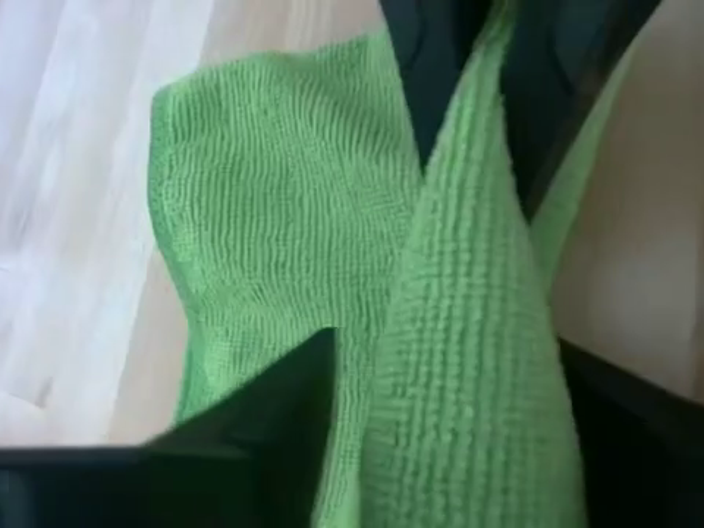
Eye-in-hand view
With the point at 537,473 set to zero depth, the point at 354,27 sits at 0.101 metres.
With the point at 574,197 set to zero depth, the point at 103,37 sits at 0.151 metres.
With the point at 453,91 set to zero depth, the point at 5,298 sits at 0.176 metres.
With the raised ridge at 473,396 set to zero depth, the point at 343,182 sits at 0.078 metres.
